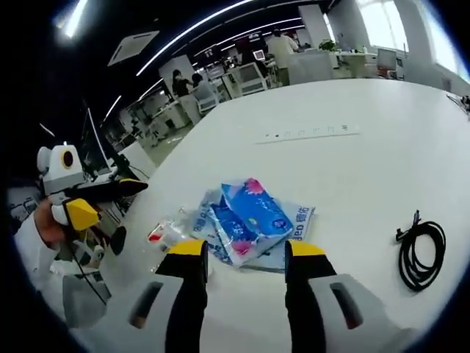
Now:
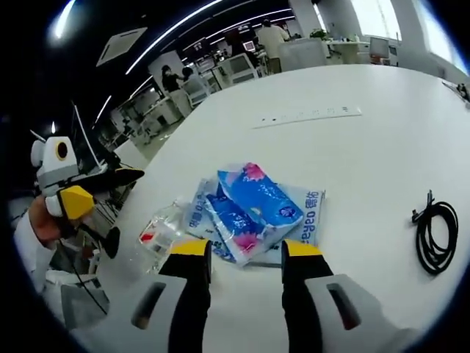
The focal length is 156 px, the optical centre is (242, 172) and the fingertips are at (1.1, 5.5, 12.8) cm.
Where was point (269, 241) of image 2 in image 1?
[261, 247]
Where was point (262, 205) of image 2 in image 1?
[258, 216]
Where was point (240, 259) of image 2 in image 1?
[236, 261]
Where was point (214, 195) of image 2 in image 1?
[217, 205]
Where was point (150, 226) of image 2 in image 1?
[158, 228]
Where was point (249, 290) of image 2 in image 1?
[243, 290]
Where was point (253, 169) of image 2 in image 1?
[254, 184]
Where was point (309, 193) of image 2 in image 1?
[300, 209]
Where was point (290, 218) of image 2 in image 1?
[281, 230]
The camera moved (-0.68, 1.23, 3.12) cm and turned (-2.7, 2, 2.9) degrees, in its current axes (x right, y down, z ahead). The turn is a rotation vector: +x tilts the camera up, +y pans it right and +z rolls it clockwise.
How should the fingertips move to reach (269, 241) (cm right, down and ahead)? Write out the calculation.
Same point in image 1: (261, 247)
Lens distortion: small
With the camera's turn undone = (261, 247) rotated by (2.7, -2, -2.9) degrees = (259, 237)
Shift in x = 259 - 269 = -10 px
Pixels from centre = 259 - 242 = 17 px
Depth = (focal length * move right - pixels from centre * move ahead) / shift = (156 * (-0.68) - 17 * 3.12) / (-10) = (-106.08 - 53.04) / (-10) = -159.12 / (-10) = 15.9 cm
Right of the camera ~ 3.0 cm
Down from the camera ~ 7.6 cm
Offset = (right, down, depth) - fingertips = (3.0, 7.6, 15.9) - (1.1, 5.5, 12.8) = (1.9, 2.1, 3.1) cm
Would closing now pinch that exact spot? no
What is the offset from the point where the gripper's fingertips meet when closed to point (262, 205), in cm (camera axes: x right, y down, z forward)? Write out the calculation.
Same point in image 1: (258, 216)
Lens distortion: small
With the camera's turn undone = (258, 216) rotated by (2.7, -2, -2.9) degrees = (254, 207)
Shift in x = 254 - 262 = -8 px, too small to triangulate
Depth ~ 20.5 cm
Right of the camera ~ 2.7 cm
Down from the camera ~ 4.5 cm
Offset = (right, down, depth) - fingertips = (2.7, 4.5, 20.5) - (1.1, 5.5, 12.8) = (1.6, -1.0, 7.7) cm
Would closing now pinch that exact spot? no
